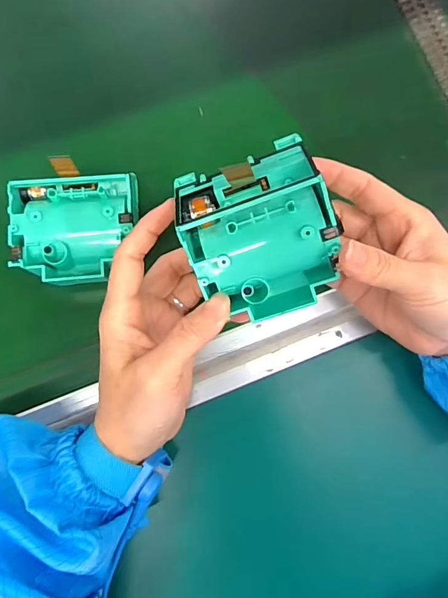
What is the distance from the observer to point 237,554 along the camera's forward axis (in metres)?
0.482

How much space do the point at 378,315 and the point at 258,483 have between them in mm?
319

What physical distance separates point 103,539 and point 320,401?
0.331 meters

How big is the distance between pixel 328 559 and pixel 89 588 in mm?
320

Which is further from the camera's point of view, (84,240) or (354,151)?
(354,151)

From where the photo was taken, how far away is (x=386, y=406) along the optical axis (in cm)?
46.6

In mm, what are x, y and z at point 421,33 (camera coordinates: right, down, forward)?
(154, -207, 331)

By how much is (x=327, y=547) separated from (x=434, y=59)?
479mm

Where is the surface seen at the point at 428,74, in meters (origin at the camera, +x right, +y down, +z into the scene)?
(0.157, -0.172, 0.327)

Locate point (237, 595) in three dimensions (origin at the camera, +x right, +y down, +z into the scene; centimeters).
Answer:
(1.4, 31.8, 46.8)

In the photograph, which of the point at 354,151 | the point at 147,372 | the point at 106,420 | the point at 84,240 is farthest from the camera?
the point at 354,151

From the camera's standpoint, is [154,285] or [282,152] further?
[154,285]

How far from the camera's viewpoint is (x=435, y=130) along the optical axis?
0.321 metres

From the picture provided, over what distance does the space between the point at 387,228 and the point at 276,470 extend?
0.355 meters

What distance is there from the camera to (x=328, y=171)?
0.229 meters

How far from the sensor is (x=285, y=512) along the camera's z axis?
0.492 m

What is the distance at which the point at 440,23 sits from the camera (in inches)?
13.12

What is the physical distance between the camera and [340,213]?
0.247 m

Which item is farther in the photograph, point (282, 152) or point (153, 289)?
point (153, 289)

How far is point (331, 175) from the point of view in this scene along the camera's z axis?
230 mm

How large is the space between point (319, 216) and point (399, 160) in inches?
5.91

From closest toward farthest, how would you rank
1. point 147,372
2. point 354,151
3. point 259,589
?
point 147,372 < point 354,151 < point 259,589

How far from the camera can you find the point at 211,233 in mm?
217
